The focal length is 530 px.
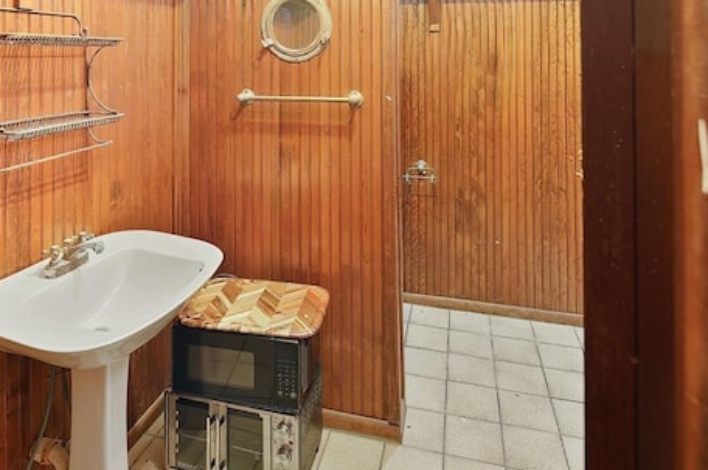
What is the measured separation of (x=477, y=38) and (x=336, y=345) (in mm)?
2280

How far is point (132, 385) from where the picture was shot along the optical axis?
2.23 meters

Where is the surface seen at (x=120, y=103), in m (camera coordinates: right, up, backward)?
(-0.93, 0.52, -2.01)

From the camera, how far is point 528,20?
134 inches

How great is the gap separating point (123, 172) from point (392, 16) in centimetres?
127

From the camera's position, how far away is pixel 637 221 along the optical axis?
0.40 metres

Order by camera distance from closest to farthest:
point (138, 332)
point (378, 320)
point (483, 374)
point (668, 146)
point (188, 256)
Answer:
point (668, 146)
point (138, 332)
point (188, 256)
point (378, 320)
point (483, 374)

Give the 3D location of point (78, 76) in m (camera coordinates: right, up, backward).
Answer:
(-0.98, 0.56, -1.79)

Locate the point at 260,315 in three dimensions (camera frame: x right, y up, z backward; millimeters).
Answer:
(-366, -310, -2030)

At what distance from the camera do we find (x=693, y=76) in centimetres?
33

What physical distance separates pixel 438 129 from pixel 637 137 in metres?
3.36

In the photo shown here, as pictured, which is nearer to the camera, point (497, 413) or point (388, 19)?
point (388, 19)

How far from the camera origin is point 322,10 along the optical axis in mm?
2162

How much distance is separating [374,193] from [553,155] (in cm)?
177

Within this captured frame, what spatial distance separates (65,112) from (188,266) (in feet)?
2.24

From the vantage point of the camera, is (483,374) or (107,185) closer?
(107,185)

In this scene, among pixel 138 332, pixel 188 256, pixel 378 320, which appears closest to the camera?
pixel 138 332

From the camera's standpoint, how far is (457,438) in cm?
245

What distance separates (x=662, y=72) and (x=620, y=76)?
37 mm

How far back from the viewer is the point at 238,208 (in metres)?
2.42

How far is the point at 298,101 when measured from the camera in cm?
225

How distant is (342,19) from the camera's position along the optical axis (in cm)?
215

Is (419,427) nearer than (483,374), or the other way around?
(419,427)
